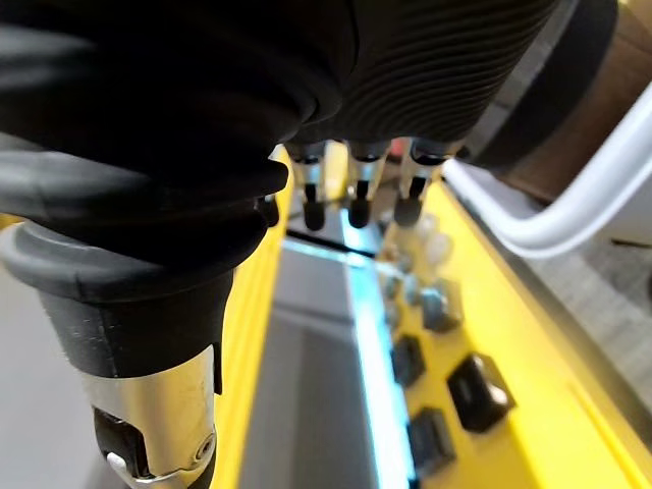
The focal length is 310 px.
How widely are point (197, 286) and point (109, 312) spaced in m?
0.02

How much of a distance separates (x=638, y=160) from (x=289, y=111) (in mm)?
321

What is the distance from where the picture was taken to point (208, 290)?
2.90 inches

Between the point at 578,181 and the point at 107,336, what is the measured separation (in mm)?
341

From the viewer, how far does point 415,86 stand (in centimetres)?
7.2

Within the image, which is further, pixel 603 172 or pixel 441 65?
pixel 603 172

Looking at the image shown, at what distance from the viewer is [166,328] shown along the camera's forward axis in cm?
7.3

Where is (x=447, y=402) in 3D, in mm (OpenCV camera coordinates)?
(208, 236, 494)

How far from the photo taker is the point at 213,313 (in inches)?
3.15

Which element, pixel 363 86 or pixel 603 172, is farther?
pixel 603 172

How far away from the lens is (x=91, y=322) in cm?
6.6

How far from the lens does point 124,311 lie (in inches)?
2.58

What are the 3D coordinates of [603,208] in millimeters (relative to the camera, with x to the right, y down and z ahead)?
(247, -42, 263)

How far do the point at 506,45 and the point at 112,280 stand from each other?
91 millimetres

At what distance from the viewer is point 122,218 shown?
52 millimetres

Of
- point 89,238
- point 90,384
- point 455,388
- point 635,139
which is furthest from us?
point 455,388

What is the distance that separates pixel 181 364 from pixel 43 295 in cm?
3.4

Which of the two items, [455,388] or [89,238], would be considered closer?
[89,238]

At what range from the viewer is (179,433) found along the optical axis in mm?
92

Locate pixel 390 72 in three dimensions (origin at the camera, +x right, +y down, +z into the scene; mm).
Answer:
(16, -41, 68)

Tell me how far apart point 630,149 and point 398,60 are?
0.933 feet

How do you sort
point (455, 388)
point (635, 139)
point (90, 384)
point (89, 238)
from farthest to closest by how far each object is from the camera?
point (455, 388) → point (635, 139) → point (90, 384) → point (89, 238)

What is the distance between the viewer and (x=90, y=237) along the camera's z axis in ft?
0.18
